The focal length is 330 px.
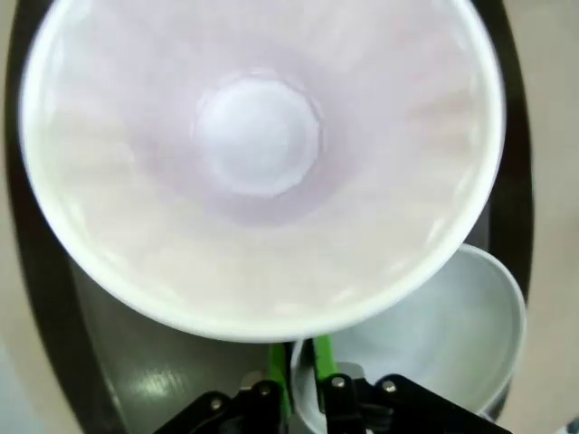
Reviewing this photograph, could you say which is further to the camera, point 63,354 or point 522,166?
point 522,166

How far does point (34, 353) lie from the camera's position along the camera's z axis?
151 millimetres

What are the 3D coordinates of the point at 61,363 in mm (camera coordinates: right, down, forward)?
(-135, 85, 155)

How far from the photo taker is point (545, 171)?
208mm

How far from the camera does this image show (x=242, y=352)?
17.0 centimetres

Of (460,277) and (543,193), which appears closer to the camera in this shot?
(460,277)

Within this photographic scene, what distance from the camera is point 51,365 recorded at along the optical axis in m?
0.154

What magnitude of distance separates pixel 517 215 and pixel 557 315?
15.5cm

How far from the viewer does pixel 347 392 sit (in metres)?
0.089

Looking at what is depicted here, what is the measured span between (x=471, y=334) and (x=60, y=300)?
0.737 ft

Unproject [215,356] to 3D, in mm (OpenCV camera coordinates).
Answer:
(-37, 73, 169)

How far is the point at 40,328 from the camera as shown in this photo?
0.491 feet

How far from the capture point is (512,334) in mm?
138

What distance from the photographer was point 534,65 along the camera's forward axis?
0.191 m

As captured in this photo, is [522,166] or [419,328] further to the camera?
[522,166]

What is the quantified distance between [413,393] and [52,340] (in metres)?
0.190

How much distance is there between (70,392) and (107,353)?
50 mm
